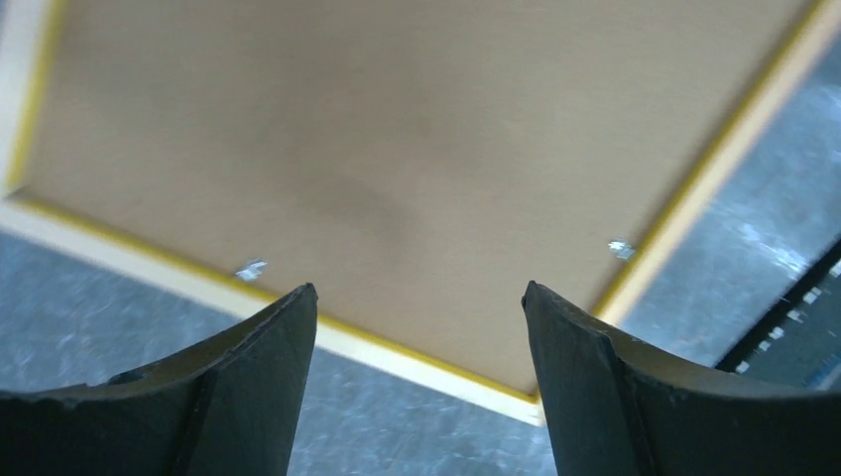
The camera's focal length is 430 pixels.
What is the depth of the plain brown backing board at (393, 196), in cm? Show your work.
Real size ≈ 34.3 cm
Edges: (36, 196), (666, 196)
Size in the image = 666 − 36 = 630 px
Depth = focal length × real size / size in the image = 430 × 34.3 / 630 = 23.4 cm
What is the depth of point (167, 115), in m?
0.210
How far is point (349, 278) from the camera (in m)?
0.251
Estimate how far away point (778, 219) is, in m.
0.271
